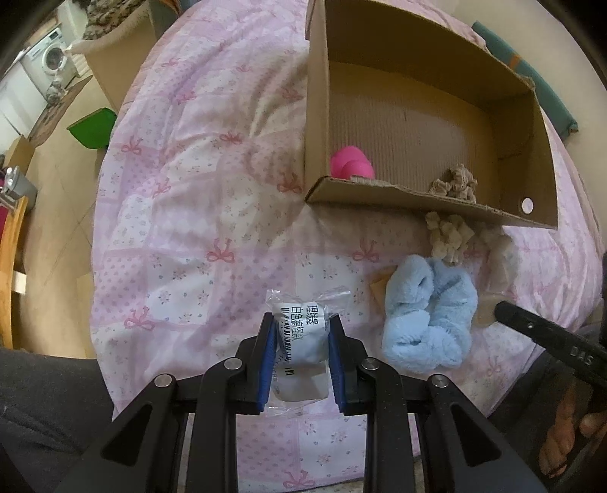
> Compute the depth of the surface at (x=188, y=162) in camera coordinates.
The camera is 19.3 cm from the surface at (x=188, y=162).
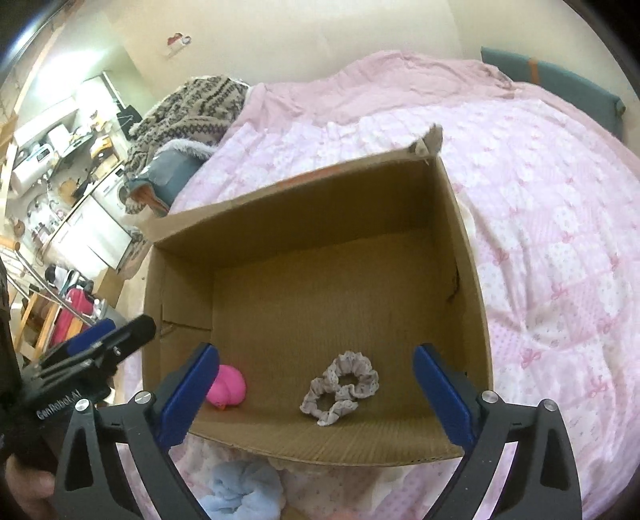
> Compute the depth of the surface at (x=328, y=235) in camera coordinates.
The camera is 24.1 cm from the surface at (x=328, y=235).
